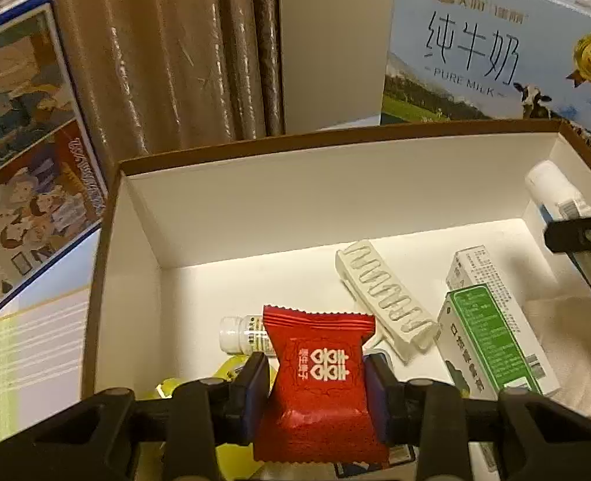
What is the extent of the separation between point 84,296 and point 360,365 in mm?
281

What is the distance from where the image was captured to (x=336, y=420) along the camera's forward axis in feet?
0.43

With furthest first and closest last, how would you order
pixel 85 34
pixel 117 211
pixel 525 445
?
pixel 85 34
pixel 117 211
pixel 525 445

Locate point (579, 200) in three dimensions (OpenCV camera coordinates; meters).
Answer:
(0.166, -0.025, 0.216)

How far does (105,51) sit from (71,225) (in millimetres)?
947

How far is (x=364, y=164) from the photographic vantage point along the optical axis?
0.30m

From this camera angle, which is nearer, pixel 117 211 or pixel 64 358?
pixel 117 211

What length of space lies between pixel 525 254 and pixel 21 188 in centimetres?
43.6

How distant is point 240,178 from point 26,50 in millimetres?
188

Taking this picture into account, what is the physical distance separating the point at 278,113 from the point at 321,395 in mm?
1331

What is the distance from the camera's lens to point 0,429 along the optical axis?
0.847ft

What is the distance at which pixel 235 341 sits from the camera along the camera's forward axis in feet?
0.95

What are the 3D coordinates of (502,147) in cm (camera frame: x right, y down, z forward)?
(16.0, -7.4, 30.6)

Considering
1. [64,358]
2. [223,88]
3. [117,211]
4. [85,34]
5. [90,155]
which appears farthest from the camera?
[223,88]

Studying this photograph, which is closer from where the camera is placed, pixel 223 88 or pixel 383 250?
pixel 383 250

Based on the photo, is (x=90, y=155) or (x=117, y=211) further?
(x=90, y=155)

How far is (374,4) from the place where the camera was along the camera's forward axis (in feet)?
2.20

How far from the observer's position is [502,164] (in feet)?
1.05

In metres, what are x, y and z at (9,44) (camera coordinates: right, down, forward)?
(-0.199, -0.137, 0.230)

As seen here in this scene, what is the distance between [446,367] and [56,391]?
0.29 metres

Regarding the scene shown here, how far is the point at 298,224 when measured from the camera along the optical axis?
34.0 centimetres

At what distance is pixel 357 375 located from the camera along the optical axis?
14.5 cm

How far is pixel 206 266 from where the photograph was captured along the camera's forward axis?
35.7 cm
